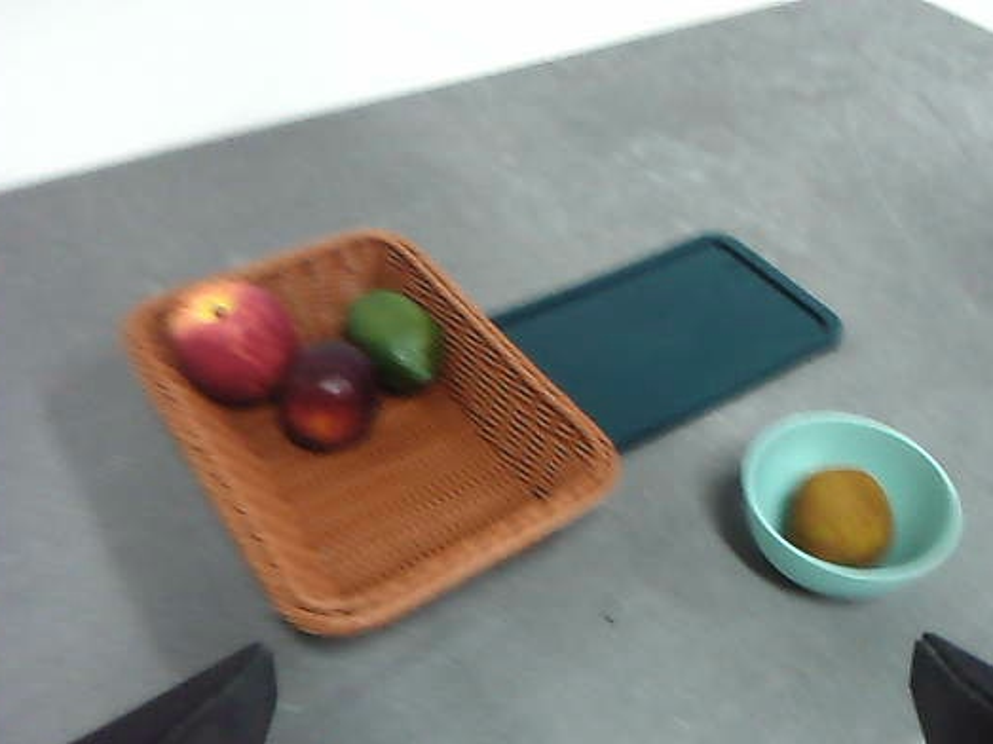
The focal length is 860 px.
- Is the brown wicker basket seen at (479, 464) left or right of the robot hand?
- Left
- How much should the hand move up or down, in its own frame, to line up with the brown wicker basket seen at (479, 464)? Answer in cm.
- Down by 12.6 cm
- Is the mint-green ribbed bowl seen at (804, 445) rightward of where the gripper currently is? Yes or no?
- Yes
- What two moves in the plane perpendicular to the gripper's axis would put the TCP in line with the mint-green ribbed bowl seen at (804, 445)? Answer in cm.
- Right by 12.8 cm, down by 11.1 cm
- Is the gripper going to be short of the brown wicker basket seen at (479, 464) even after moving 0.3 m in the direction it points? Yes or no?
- Yes
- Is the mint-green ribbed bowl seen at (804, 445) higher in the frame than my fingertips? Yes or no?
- Yes
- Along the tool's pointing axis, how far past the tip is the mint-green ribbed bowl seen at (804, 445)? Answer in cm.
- 40.2 cm
